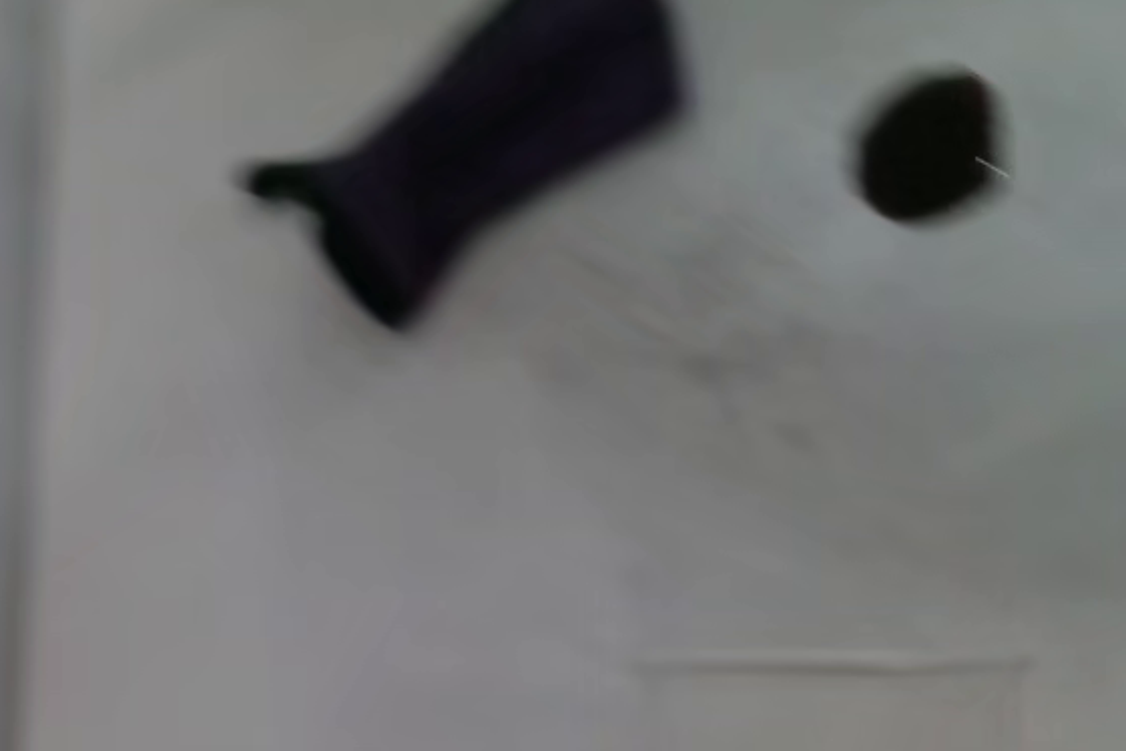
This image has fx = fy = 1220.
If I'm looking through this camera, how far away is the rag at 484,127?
33.2 cm
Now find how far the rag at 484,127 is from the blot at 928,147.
11.9 cm
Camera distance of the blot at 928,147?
27.6 cm
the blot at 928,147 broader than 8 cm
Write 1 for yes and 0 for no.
0
